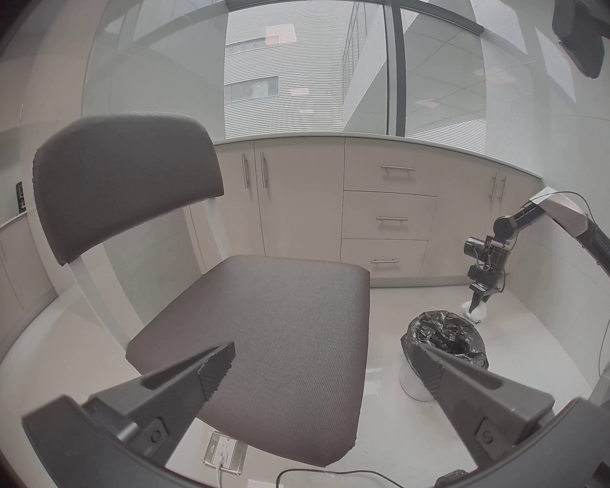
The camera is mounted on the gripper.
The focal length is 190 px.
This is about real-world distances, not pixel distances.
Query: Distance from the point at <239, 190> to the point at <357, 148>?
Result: Straight line: 53.2 centimetres.
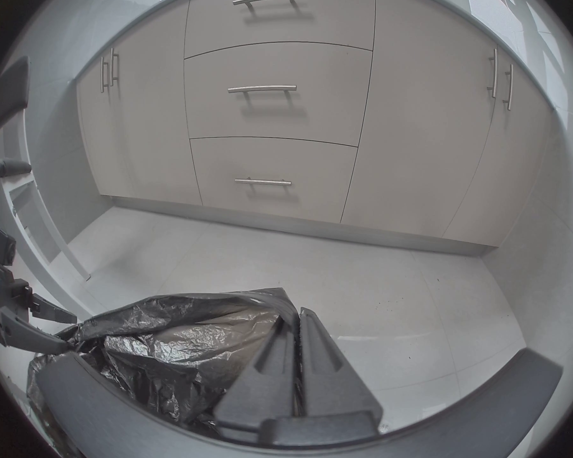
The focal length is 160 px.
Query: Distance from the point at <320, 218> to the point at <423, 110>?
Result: Straight line: 39.1 centimetres.
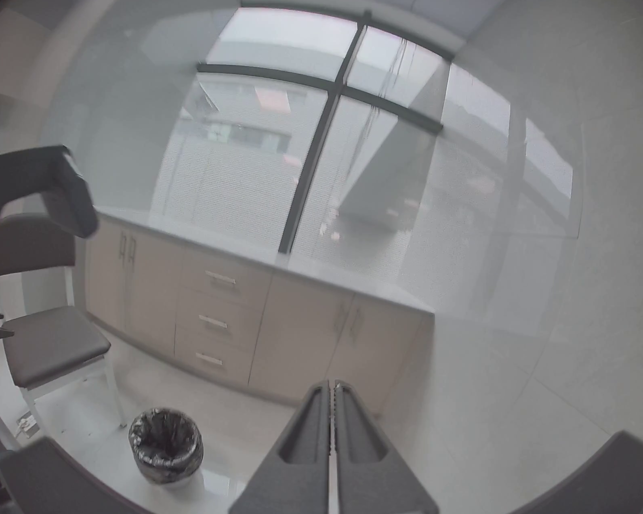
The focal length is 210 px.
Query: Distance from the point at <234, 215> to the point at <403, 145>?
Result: Straight line: 127.9 centimetres.
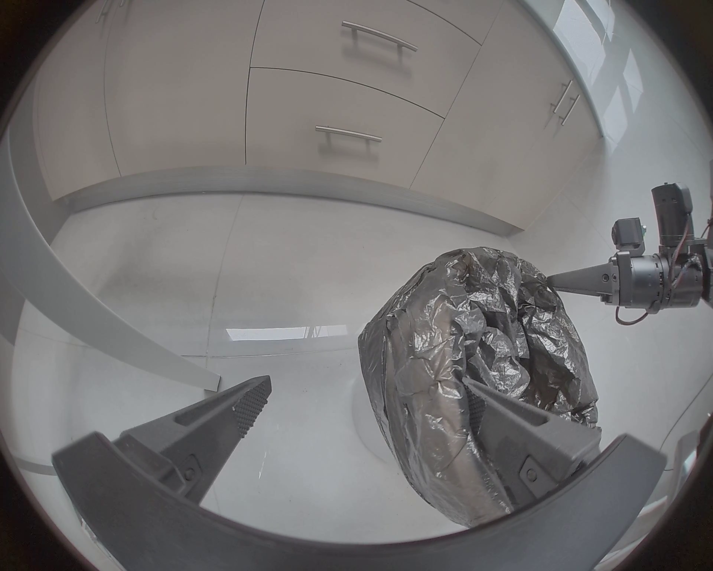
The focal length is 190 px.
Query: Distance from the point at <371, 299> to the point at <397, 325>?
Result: Straight line: 29.6 centimetres.
